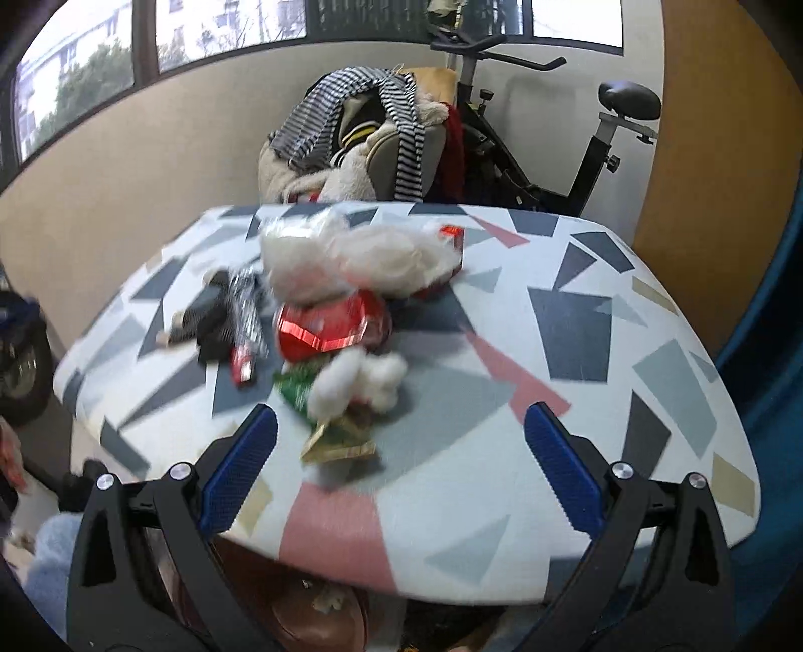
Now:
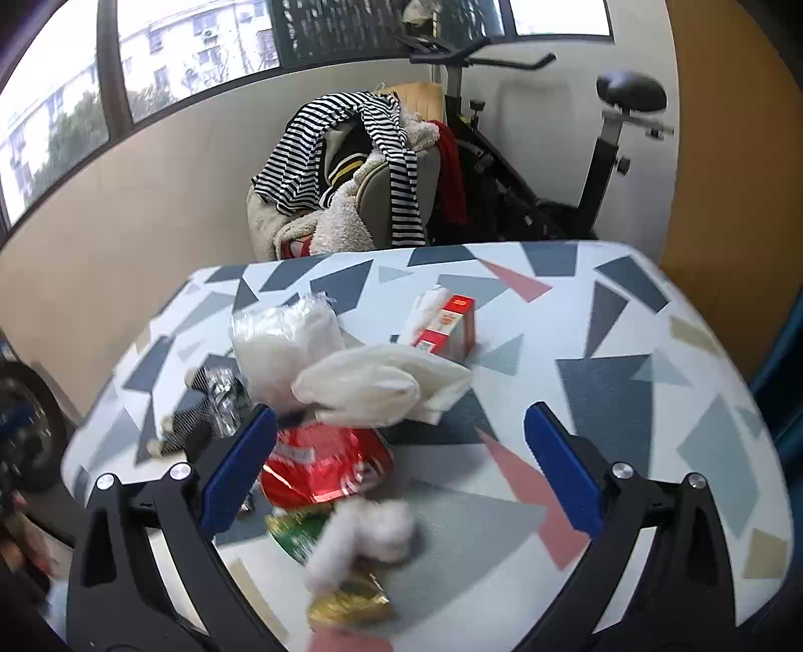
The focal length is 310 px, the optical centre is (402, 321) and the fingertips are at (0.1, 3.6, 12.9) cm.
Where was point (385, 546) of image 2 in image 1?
[379, 387]
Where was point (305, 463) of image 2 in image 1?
[315, 329]
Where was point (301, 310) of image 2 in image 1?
[324, 217]
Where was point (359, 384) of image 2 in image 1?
[375, 245]
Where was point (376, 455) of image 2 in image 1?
[379, 313]
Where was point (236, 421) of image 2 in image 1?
[251, 305]
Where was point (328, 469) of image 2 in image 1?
[337, 325]
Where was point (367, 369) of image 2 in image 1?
[382, 236]
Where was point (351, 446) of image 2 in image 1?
[358, 309]
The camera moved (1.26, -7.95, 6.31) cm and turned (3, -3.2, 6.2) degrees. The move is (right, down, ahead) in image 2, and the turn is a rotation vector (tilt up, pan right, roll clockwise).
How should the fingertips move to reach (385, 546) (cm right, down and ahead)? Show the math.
Match in image 1: (379, 387)
Lens distortion: too large to triangulate
Depth by eye ≈ 15.4 cm
Right of the camera ≈ -1.1 cm
Down from the camera ≈ 13.9 cm
From the fingertips = (right, down, depth) − fingertips = (-1.1, 13.9, 15.4) − (0.1, 3.6, 12.9) = (-1.2, 10.3, 2.5) cm
Between the fingers? no
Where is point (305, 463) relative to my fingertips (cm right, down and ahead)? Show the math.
Match in image 1: (315, 329)
Lens distortion: too large to triangulate
Depth by eye ≈ 19.4 cm
Right of the camera ≈ -6.8 cm
Down from the camera ≈ 10.0 cm
From the fingertips = (right, down, depth) − fingertips = (-6.8, 10.0, 19.4) − (0.1, 3.6, 12.9) = (-6.9, 6.4, 6.5) cm
Between the fingers? no
